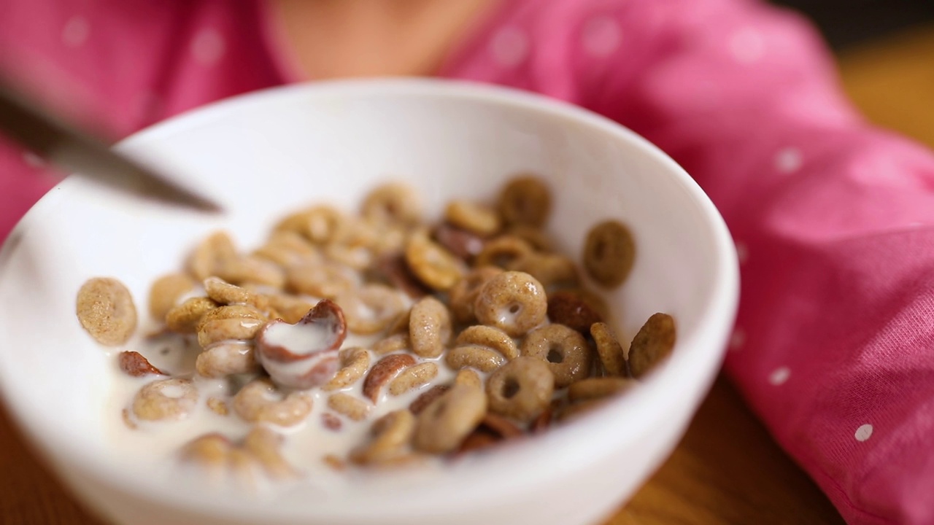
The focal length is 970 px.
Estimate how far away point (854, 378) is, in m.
0.18
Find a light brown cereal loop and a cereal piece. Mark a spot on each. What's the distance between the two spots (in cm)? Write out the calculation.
Light brown cereal loop: at (271, 405), depth ≈ 16.6 cm
Cereal piece: at (303, 346), depth ≈ 17.2 cm
Gap across the image ≈ 1.0 cm
Depth gap = 17.2 - 16.6 = 0.6 cm
Total distance = sqrt(gap across the image^2 + depth gap^2) = sqrt(1.0^2 + 0.6^2) = 1.2 cm
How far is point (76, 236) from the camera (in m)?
0.19
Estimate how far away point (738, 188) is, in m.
0.23
